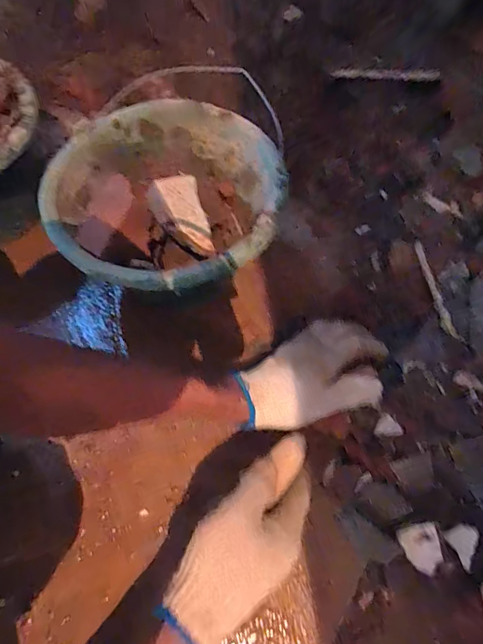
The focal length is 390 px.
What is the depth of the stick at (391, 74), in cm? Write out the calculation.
Opposite edges: (329, 74), (440, 76)
Actual size ≈ 15.3 cm
Size in pixels = √((440 − 329)² + (76 − 74)²) = 111 px
Distance from the camera = focal length × actual size ÷ size in pixels = 390 × 15.3 ÷ 111 = 53.8 cm
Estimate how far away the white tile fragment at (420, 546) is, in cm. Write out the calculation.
Opposite edges: (412, 524), (432, 576)
Actual size ≈ 6.0 cm
Size in pixels = √((432 − 412)² + (576 − 524)²) = 56 px
Distance from the camera = focal length × actual size ÷ size in pixels = 390 × 6.0 ÷ 56 = 41.8 cm
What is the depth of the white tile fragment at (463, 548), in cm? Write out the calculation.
Opposite edges: (444, 531), (470, 572)
Actual size ≈ 5.2 cm
Size in pixels = √((470 − 444)² + (572 − 531)²) = 49 px
Distance from the camera = focal length × actual size ÷ size in pixels = 390 × 5.2 ÷ 49 = 41.4 cm
